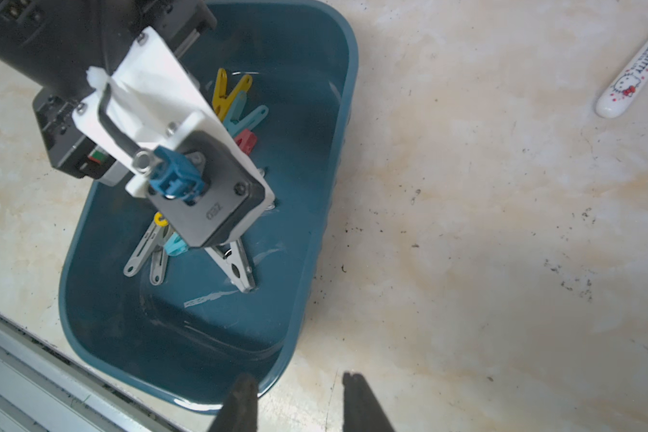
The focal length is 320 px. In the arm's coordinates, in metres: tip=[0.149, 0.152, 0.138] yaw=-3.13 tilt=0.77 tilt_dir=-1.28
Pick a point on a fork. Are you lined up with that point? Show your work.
Fork: pixel (647, 60)
Spot straight below the gripper: (353, 325)
Error right in the picture ≈ 0.187 m
Error up in the picture ≈ 0.151 m
Picture right, in the arm's axes = (cos(yaw), sin(yaw)) = (cos(-3.13), sin(-3.13)) = (-1.000, -0.012)
Picture up, in the arm's axes = (-sin(yaw), cos(yaw)) = (0.012, -1.000)
Move = error right · picture right + error up · picture up = 0.187 · (-1.000, -0.012) + 0.151 · (0.012, -1.000) = (-0.185, -0.153) m
New position = tip + move = (0.149, 0.152) + (-0.185, -0.153) = (-0.036, -0.001) m
Distance to move = √((-0.185)² + (-0.153)²) = 0.240 m
Lined up (within 0.02 m)? 0.240 ≥ 0.02, so no
